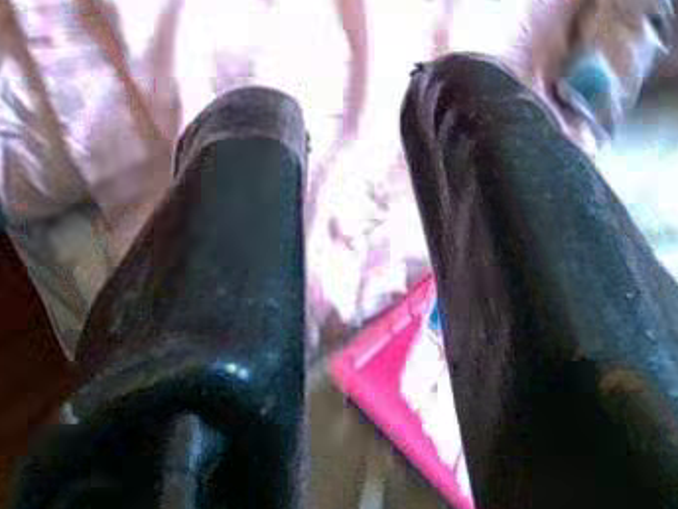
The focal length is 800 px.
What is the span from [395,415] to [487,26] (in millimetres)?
245

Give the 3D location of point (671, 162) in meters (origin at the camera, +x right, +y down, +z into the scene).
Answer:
(0.196, -0.054, 0.455)

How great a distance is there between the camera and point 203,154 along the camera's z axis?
0.239 feet

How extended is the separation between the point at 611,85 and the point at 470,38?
0.294 ft

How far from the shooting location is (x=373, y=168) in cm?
44.2

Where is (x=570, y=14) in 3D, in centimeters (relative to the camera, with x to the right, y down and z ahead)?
(14.5, -15.0, 47.6)

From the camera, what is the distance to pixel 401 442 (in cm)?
38.1

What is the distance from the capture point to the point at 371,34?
1.545 feet

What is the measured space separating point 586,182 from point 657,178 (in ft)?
1.367

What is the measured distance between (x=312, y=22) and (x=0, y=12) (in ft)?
0.655

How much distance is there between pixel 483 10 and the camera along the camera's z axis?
0.480 meters

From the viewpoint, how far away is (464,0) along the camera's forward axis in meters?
0.484

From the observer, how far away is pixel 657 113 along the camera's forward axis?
1.555 feet

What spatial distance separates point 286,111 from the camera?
83 mm

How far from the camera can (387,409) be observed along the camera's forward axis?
1.275 feet

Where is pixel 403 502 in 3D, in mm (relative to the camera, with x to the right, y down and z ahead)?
(30, 116, 383)

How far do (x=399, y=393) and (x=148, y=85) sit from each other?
8.97 inches
